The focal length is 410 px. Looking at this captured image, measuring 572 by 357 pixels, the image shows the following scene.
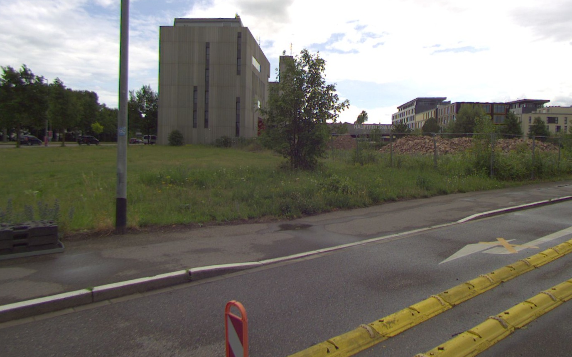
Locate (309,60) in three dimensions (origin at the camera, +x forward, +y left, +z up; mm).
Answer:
(17968, -1066, 5039)

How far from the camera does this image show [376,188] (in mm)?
11002

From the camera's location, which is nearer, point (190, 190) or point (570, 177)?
point (190, 190)

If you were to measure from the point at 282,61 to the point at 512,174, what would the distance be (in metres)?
10.8

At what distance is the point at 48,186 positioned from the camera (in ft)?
40.2

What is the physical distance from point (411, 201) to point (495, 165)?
22.7ft

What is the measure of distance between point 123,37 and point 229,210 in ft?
12.1

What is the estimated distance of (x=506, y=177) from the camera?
631 inches

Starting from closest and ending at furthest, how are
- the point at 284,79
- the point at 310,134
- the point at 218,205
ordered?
the point at 218,205 → the point at 310,134 → the point at 284,79

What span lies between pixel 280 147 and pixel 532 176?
11111 mm

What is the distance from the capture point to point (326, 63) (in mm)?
18391

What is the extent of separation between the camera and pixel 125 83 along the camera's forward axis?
6339 mm

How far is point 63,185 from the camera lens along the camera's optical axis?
1216 centimetres

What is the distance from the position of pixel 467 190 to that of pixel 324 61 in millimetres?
8390

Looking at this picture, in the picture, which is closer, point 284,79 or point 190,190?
point 190,190

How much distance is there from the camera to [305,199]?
9274 millimetres

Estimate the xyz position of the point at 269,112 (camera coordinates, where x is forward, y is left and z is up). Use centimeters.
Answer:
(1810, 72, 283)

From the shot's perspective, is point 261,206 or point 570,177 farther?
point 570,177

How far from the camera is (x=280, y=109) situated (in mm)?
17438

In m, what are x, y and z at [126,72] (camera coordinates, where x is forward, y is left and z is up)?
(6.30, 2.43, 1.56)

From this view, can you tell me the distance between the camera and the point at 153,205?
8.22 meters

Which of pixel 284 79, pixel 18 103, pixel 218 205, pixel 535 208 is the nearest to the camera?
pixel 218 205

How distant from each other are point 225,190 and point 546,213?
25.6 feet
